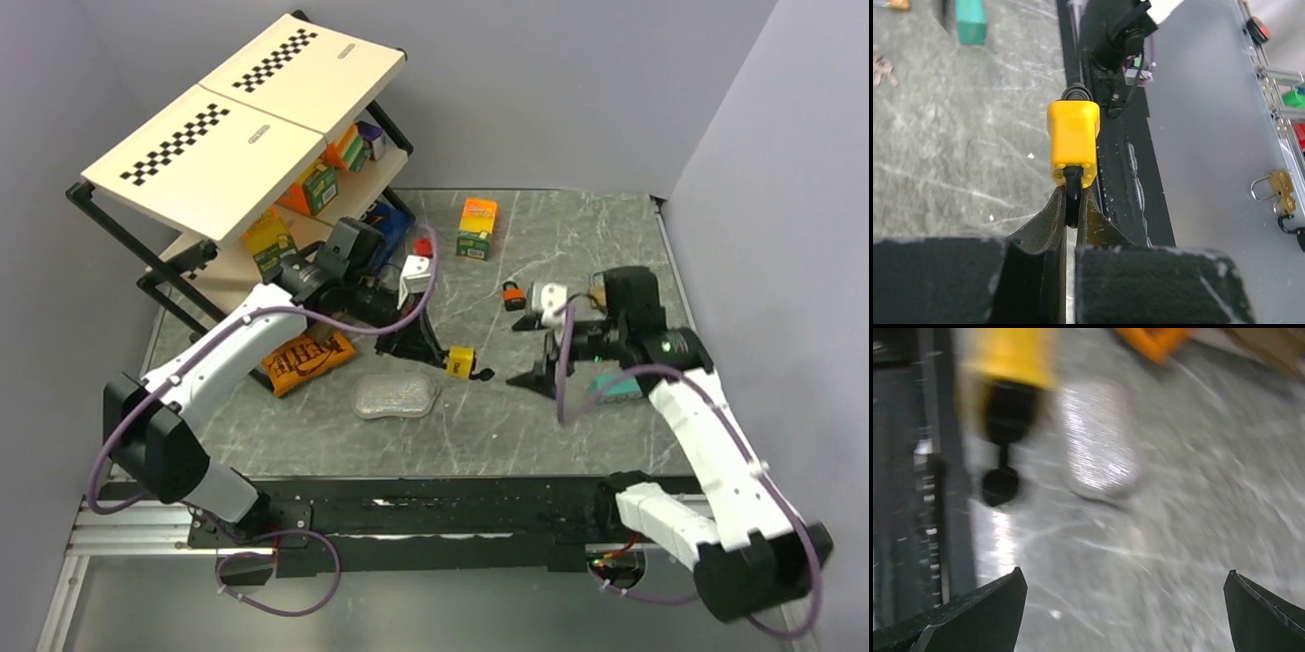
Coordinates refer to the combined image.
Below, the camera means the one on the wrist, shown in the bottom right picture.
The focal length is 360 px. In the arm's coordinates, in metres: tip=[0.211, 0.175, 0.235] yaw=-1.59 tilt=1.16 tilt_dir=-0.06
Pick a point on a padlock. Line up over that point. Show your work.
Padlock: pixel (1012, 357)
Spot straight below the gripper: (1112, 617)
Error right in the picture ≈ -0.041 m
Error up in the picture ≈ 0.068 m
Picture right, in the arm's axes = (cos(yaw), sin(yaw)) = (cos(-1.59), sin(-1.59)) = (-0.019, -1.000)
Picture up, in the arm's axes = (-sin(yaw), cos(yaw)) = (1.000, -0.019)
Move = error right * picture right + error up * picture up = -0.041 * (-0.019, -1.000) + 0.068 * (1.000, -0.019) = (0.069, 0.040) m
Goal = tip + move = (0.211, 0.175) + (0.069, 0.040) = (0.280, 0.215) m
Distance to move = sqrt(0.069^2 + 0.040^2) = 0.080 m
Lined up already (within 0.02 m)? 0.080 >= 0.02, so no
